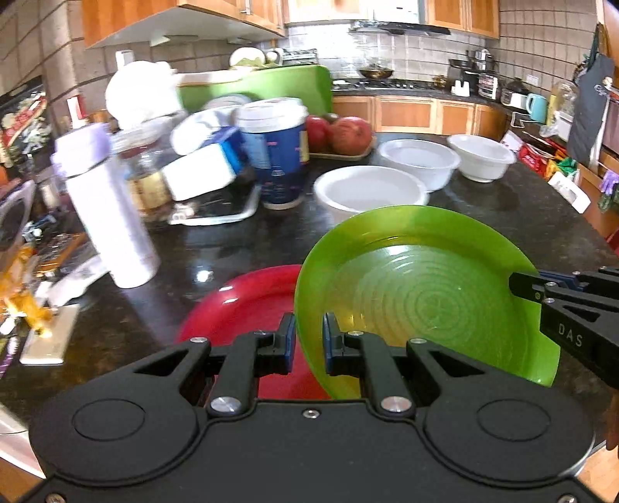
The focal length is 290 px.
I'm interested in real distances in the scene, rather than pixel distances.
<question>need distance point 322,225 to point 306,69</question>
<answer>42.2 cm</answer>
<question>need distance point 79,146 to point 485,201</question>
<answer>55.6 cm</answer>
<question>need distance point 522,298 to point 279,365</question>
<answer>18.7 cm</answer>
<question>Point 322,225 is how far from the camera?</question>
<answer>38.2 cm</answer>
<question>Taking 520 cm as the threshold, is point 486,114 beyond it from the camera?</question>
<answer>no</answer>
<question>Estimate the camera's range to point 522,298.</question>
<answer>17.6 cm</answer>
